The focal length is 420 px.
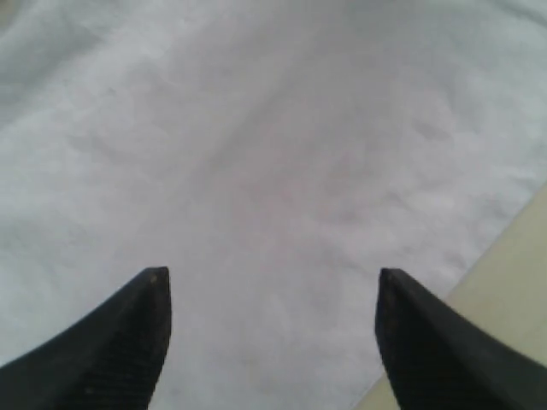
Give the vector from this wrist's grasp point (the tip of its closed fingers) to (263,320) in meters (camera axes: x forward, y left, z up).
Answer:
(0.056, 0.005, -0.024)

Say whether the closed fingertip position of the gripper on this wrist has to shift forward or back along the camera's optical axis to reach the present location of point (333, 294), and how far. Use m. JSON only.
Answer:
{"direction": "forward", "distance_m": 0.052}

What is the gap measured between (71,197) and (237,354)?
0.108 meters

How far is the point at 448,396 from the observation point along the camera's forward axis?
0.253ft

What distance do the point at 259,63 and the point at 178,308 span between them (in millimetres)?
117

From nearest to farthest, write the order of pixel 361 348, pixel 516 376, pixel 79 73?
1. pixel 516 376
2. pixel 361 348
3. pixel 79 73

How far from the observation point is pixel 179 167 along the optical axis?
0.195m

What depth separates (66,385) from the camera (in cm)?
6.4

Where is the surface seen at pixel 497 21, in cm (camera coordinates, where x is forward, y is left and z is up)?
(17.6, -9.3, 6.8)

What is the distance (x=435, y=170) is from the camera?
0.176m

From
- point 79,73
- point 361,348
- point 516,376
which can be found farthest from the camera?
point 79,73

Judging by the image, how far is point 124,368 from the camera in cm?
8.7

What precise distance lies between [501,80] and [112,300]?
0.166 meters

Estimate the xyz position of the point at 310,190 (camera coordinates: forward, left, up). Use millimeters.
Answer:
(184, -17, -2)

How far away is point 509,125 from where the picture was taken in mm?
171

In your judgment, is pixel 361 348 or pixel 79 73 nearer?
pixel 361 348

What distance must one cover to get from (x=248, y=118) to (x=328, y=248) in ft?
0.227

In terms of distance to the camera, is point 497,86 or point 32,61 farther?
point 32,61

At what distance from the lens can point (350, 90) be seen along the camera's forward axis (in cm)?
18.6

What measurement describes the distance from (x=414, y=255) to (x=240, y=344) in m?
0.081

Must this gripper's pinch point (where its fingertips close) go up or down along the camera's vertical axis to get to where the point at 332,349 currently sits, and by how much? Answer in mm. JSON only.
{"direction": "down", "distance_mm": 34}

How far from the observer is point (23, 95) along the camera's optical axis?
0.215 m

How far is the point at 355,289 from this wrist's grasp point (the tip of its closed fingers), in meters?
0.062

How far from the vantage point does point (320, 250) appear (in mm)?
177

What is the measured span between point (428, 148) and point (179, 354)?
5.42 inches

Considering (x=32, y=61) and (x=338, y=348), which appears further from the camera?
(x=32, y=61)

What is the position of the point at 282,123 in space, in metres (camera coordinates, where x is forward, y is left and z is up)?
(0.190, -0.005, 0.028)
